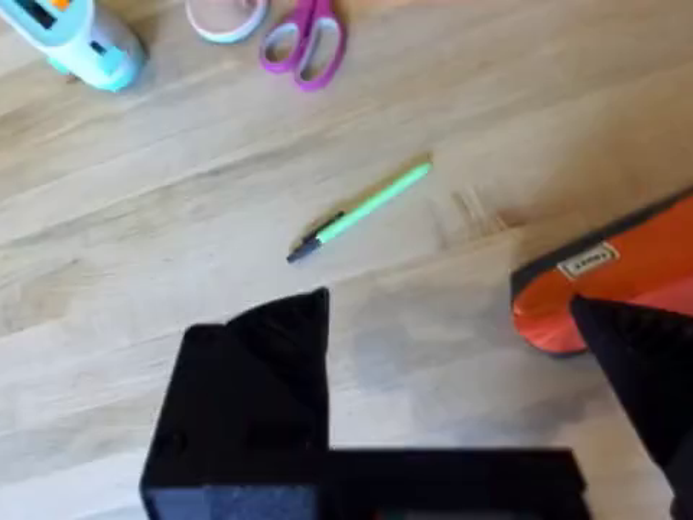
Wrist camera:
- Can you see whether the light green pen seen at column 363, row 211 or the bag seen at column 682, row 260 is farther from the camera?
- That's the light green pen.
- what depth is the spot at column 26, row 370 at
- It's 51.0 centimeters away.
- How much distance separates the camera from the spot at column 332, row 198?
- Estimated at 47.1 centimeters.
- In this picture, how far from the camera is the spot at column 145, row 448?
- The depth is 47.2 centimeters.
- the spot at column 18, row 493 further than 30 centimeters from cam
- yes
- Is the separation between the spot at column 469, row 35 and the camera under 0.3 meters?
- no
